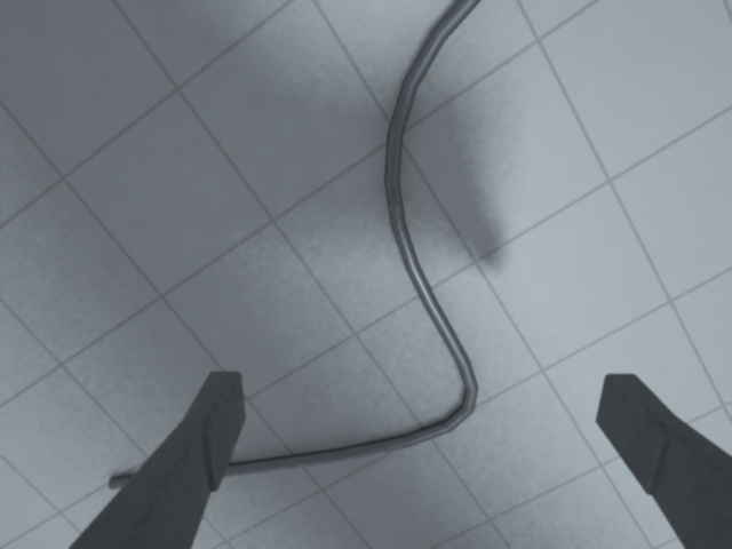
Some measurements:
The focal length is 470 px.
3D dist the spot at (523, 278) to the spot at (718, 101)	92 millimeters.
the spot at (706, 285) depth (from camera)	188 millimeters.
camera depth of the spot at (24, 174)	180 millimeters.
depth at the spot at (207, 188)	180 millimeters.
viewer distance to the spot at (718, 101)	168 millimeters.
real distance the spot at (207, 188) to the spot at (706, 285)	201 millimeters.
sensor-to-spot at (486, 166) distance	176 millimeters.
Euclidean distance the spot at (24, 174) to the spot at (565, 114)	205 millimeters.
